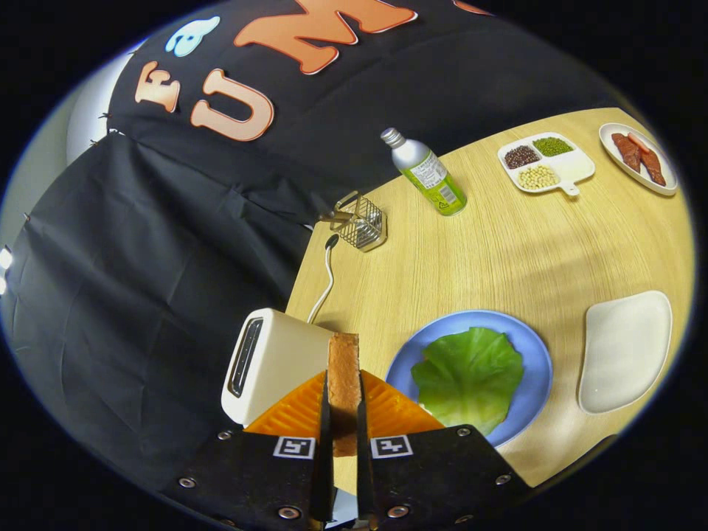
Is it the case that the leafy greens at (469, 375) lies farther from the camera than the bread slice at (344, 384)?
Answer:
Yes
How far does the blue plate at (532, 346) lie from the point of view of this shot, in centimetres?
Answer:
18.0cm
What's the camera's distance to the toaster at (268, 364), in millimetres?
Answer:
295mm
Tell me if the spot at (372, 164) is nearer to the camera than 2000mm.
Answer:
Yes
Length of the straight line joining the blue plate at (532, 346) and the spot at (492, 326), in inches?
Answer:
2.4in
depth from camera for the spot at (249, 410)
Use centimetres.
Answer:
24.4cm
